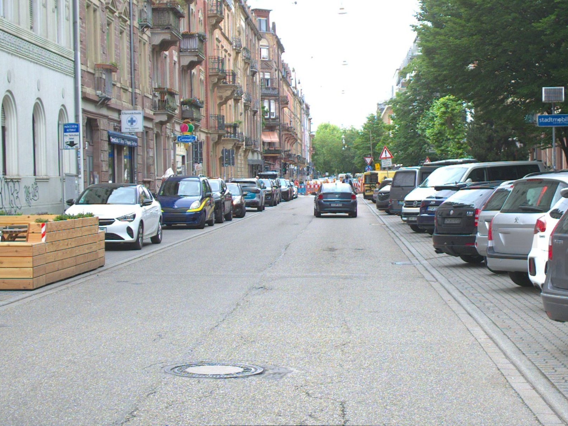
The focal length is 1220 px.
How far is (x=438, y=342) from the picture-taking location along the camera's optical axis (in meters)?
11.6

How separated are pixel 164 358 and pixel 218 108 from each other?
63658 mm

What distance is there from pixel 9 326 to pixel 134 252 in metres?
12.8

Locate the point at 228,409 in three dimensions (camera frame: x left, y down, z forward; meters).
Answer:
(0.38, 1.32, 8.24)

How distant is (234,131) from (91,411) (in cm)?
6732

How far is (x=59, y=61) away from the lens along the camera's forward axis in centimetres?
3437

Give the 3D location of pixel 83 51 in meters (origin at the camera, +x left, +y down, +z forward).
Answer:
(6.18, -4.94, 37.46)

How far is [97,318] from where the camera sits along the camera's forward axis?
13437 mm

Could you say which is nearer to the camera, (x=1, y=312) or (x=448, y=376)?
(x=448, y=376)

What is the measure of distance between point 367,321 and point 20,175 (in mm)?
19177

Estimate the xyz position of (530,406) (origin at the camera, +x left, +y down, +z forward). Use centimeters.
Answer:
(-172, 134, 852)

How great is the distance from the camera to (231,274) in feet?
65.0

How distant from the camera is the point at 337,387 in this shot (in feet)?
29.8

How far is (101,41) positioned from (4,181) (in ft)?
39.7

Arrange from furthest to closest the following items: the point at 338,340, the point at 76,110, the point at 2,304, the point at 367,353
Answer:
the point at 76,110
the point at 2,304
the point at 338,340
the point at 367,353

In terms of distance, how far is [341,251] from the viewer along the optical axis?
1063 inches

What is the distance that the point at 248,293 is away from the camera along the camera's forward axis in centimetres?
1647

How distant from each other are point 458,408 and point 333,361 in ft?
6.77

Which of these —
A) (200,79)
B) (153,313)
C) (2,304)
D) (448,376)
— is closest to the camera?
(448,376)

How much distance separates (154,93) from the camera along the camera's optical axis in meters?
50.0

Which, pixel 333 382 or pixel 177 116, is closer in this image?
pixel 333 382

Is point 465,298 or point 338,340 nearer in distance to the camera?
point 338,340

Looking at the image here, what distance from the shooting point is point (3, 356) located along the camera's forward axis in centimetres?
1044
